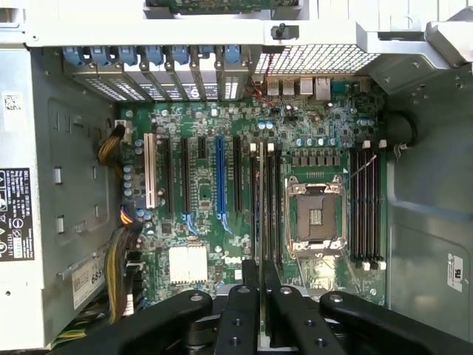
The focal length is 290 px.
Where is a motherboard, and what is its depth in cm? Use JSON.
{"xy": [276, 179], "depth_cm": 35.2}
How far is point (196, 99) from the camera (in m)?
0.335
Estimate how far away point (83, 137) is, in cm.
26.9
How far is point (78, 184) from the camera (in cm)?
25.5
